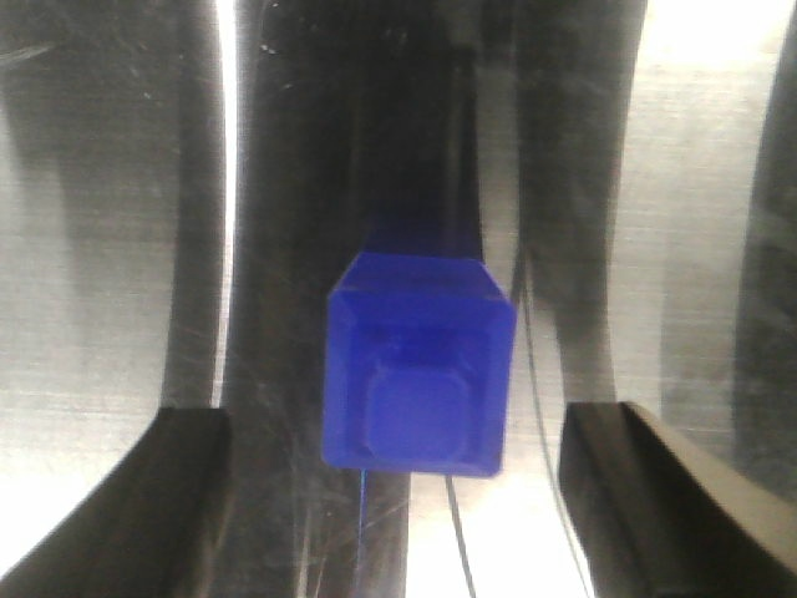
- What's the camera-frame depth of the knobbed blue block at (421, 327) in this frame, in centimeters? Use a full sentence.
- The z-distance from the camera to the knobbed blue block at (421, 327) is 14.6 centimeters.
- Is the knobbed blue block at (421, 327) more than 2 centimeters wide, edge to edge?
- Yes
